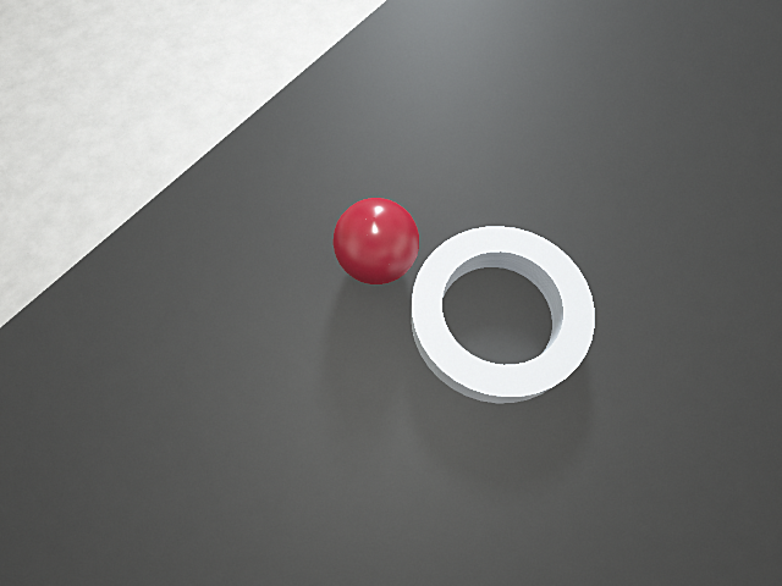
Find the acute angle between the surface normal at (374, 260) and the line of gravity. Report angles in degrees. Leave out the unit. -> 53
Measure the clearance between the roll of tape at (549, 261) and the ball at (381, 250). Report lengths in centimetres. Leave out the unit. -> 0.6
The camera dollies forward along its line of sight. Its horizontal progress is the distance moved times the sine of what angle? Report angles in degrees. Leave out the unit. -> 22
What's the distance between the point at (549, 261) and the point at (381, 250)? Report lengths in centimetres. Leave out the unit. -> 11.1
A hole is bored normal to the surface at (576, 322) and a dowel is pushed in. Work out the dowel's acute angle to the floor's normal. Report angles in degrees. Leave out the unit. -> 0
